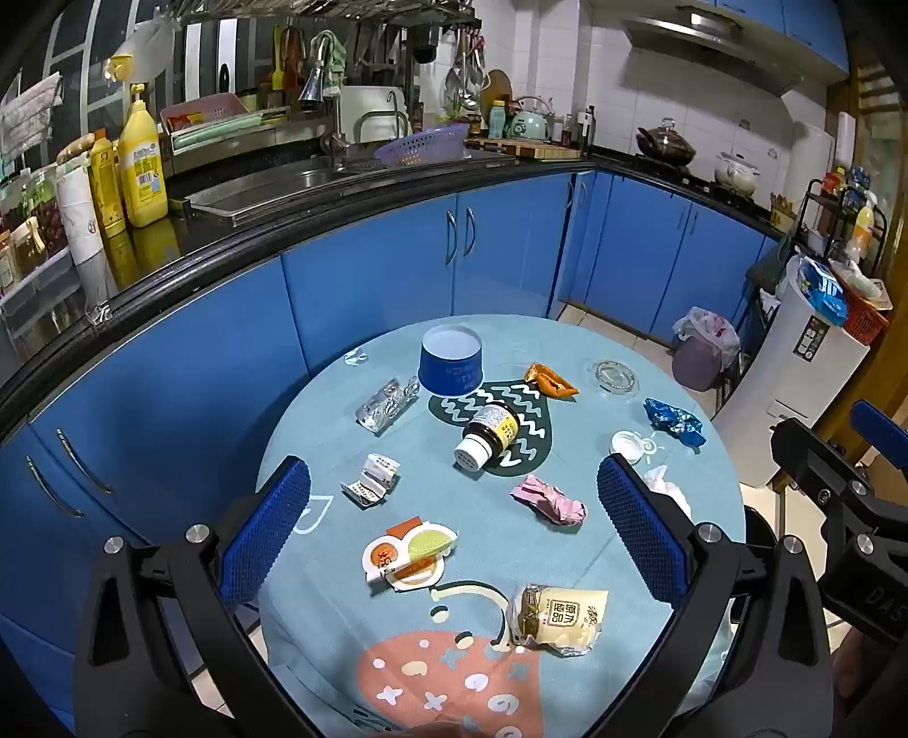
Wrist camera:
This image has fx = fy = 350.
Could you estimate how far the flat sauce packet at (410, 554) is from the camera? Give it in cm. 23.4 cm.
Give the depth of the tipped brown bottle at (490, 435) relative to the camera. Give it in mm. 322 mm.
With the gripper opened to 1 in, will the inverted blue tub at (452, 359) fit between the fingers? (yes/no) No.
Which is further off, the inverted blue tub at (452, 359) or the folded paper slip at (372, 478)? The inverted blue tub.
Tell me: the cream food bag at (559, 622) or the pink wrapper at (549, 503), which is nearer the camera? The cream food bag.
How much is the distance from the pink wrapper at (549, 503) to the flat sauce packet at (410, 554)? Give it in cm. 12.6 cm.
